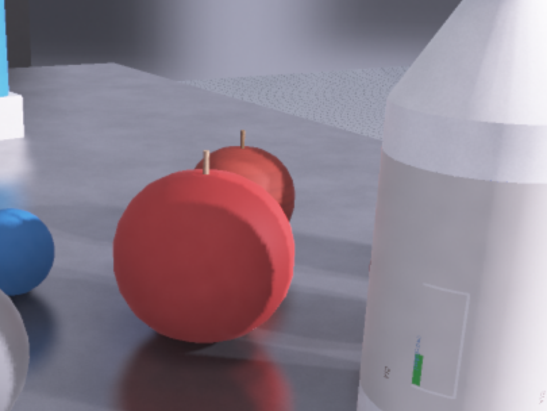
**Question:** Does point 347,387 sit beyond the 20 cm mark from the camera?
**Answer:** Yes

**Question:** Tell me the distance from the viewpoint to point 20,280.
**Answer:** Around 37.6 cm

**Question:** what depth is point 508,23 at
**Answer:** Around 24.7 cm

**Question:** Guess how far point 3,304 is from the lens.
**Answer:** Around 26.3 cm

**Question:** Is point 466,103 more distant from the camera than 52 cm?
**Answer:** No

**Question:** Point 445,288 to point 508,23, how far?
**Answer:** Around 8.1 cm

